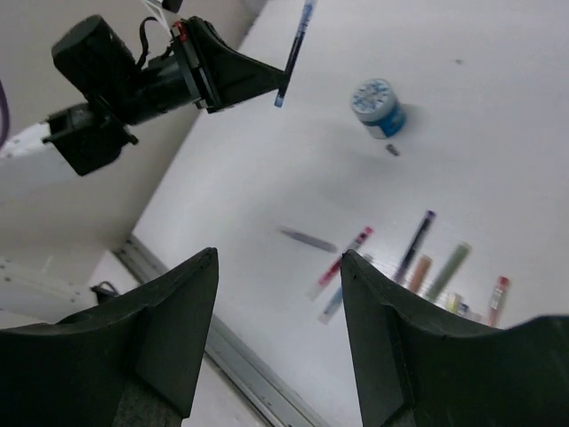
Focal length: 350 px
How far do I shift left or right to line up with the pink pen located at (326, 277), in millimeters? Right by 56 millimeters.
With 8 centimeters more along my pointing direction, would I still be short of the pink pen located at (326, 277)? Yes.
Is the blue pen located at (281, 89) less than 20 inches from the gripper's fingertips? Yes.
